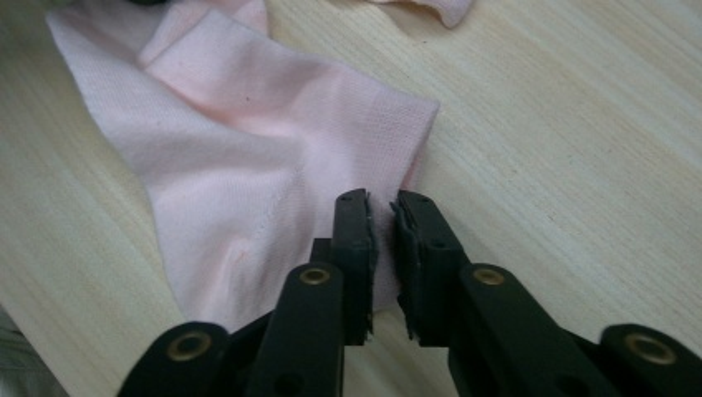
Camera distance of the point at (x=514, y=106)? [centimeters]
About 12 cm from the camera.
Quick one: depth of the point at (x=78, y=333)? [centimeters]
The depth is 11 cm.
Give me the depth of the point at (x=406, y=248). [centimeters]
About 8 cm from the camera.
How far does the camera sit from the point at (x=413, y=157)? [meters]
Close to 0.09 m.
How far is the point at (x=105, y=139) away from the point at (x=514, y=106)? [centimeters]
Estimated: 14 cm.
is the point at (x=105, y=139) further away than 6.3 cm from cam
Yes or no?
Yes
